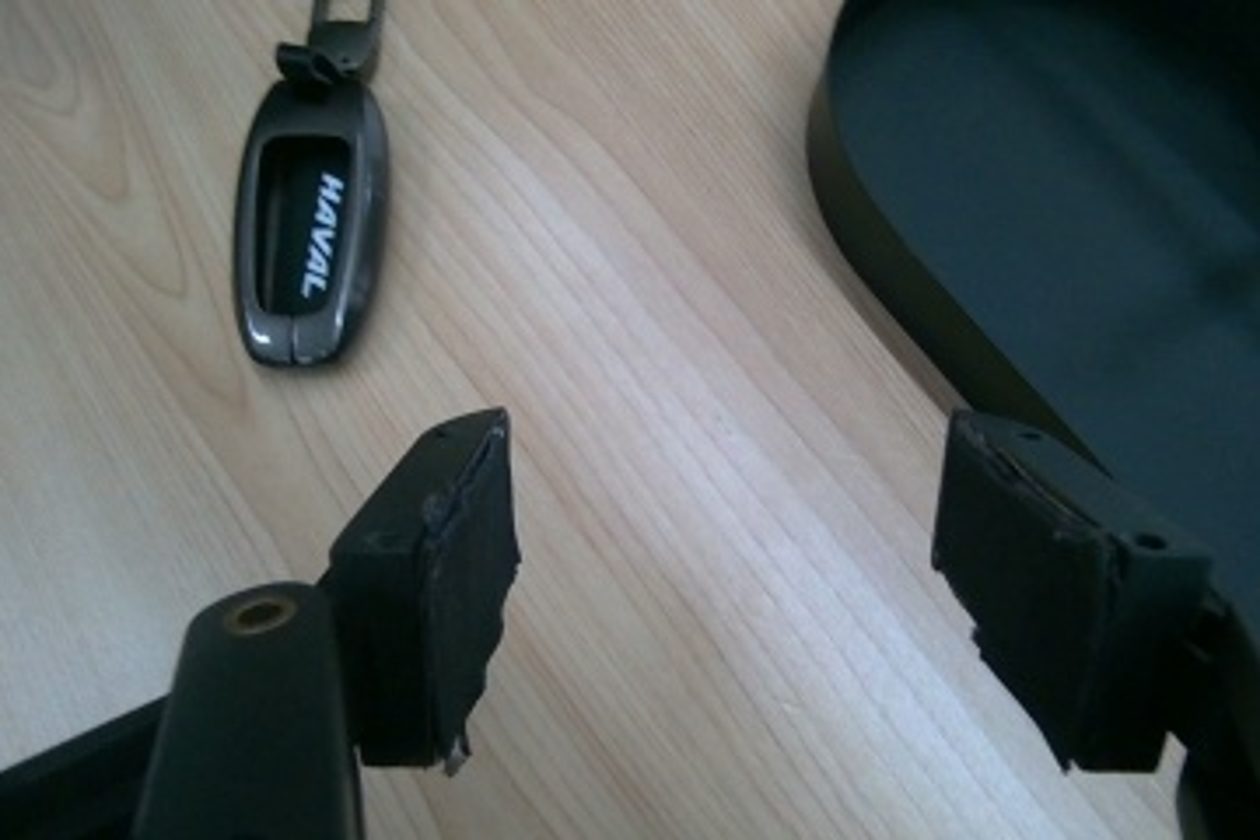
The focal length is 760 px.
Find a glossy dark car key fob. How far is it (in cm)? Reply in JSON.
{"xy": [313, 169], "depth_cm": 21.5}
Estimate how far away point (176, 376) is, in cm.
21.1
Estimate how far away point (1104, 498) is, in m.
0.076
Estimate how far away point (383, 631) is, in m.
0.066
